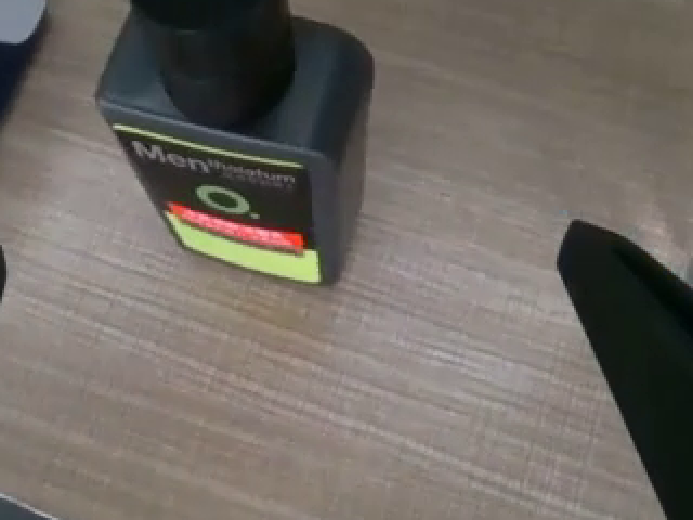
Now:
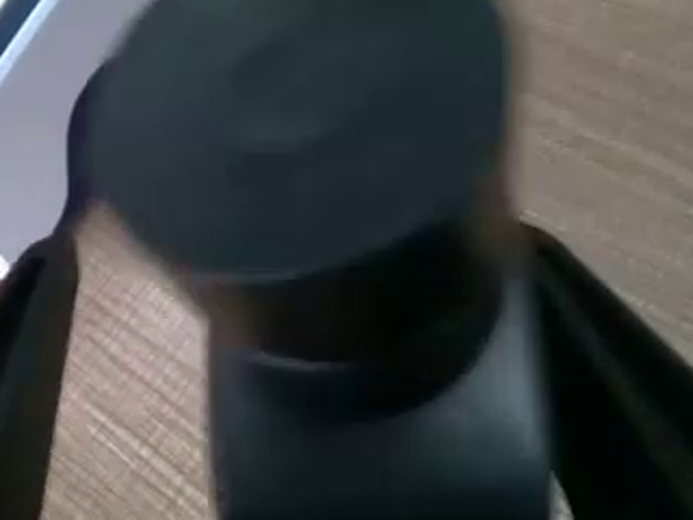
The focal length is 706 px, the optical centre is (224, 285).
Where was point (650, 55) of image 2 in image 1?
out of view
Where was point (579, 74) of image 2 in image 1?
out of view
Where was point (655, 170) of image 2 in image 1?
hidden
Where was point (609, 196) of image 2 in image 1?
hidden
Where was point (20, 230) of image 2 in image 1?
out of view
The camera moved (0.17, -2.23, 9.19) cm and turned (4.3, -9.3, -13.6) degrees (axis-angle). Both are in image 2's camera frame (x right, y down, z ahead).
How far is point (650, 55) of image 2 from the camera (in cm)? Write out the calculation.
In image 1: out of view, so can't triangulate
Depth by eye ≈ 21.3 cm
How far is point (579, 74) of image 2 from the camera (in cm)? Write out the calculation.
In image 1: out of view, so can't triangulate
Depth by eye ≈ 21.5 cm
